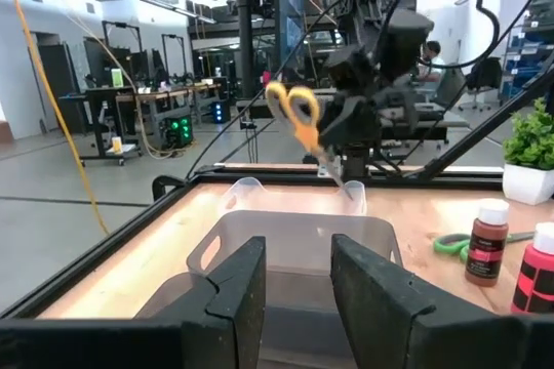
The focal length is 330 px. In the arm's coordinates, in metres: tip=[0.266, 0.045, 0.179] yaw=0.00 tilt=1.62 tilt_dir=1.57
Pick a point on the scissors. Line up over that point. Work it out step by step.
Scissors: at (294, 109)
Where the gripper would land: below the image
Offset right in the image ≈ 0.023 m
Offset up in the image ≈ 0.298 m
Image right, in the arm's axes = (cos(yaw), sin(yaw)) = (cos(0.00), sin(0.00)) = (1.000, 0.000)
Image up, in the arm's axes = (-sin(yaw), cos(yaw)) = (0.000, 1.000)
Move = offset right × image right + offset up × image up = 0.023 × (1.000, 0.000) + 0.298 × (0.000, 1.000) = (0.023, 0.298) m
New position = tip + move = (0.266, 0.045) + (0.023, 0.298) = (0.289, 0.343) m
Distance to move = √(0.023² + 0.298²) = 0.299 m
Lined up already (within 0.02 m)? 0.299 ≥ 0.02, so no
